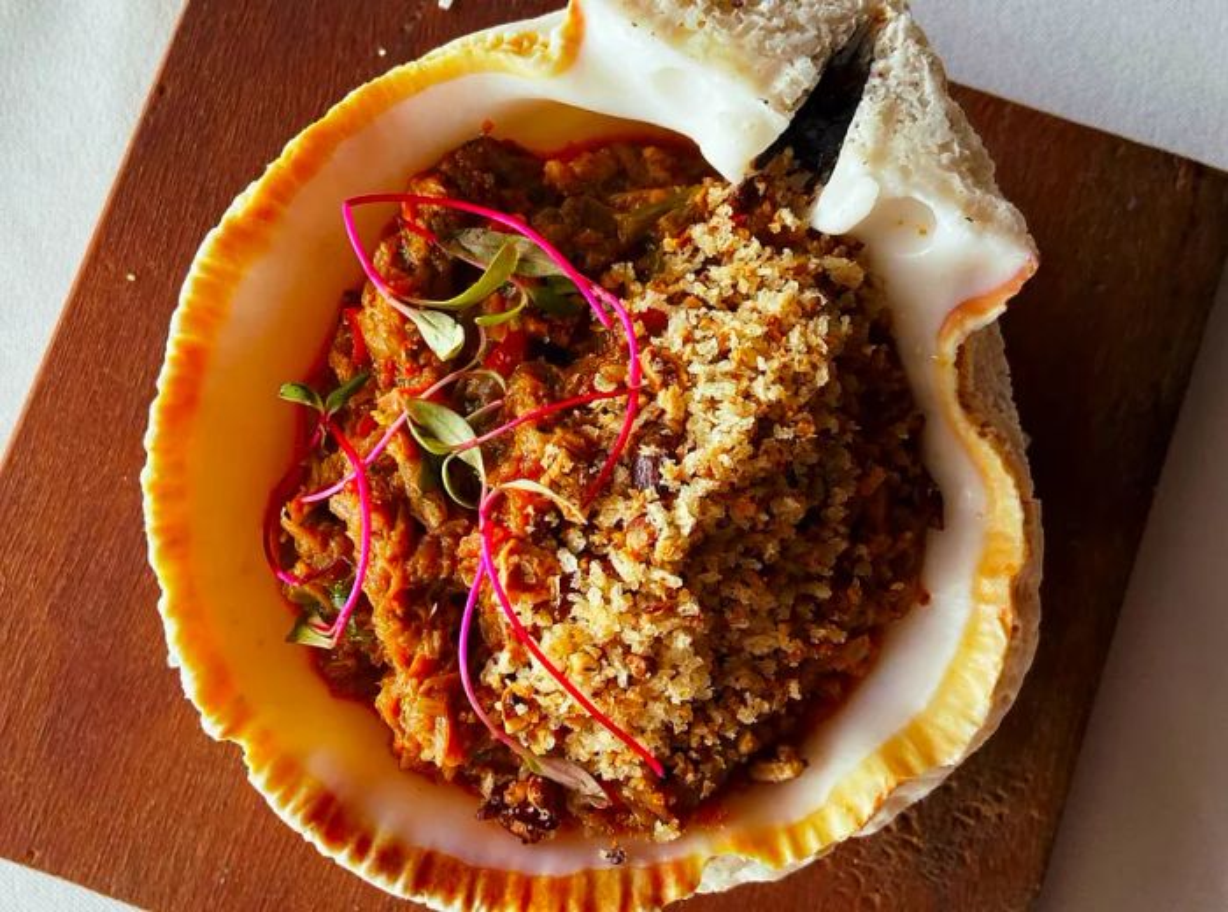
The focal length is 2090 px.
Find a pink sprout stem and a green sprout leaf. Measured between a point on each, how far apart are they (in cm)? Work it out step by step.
Pink sprout stem: at (537, 649), depth ≈ 25.3 cm
Green sprout leaf: at (493, 244), depth ≈ 26.5 cm
Difference across the image ≈ 5.1 cm
Depth difference = 26.5 − 25.3 = 1.2 cm
Total distance = √(difference across the image² + depth difference²) = √(5.1² + 1.2²) = 5.2 cm
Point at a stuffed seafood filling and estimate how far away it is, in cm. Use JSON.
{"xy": [602, 484], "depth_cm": 25.3}
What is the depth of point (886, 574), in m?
0.269
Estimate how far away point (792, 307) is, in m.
0.251
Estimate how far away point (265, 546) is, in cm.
27.7
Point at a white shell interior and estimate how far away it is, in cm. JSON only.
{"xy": [307, 320], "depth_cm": 27.7}
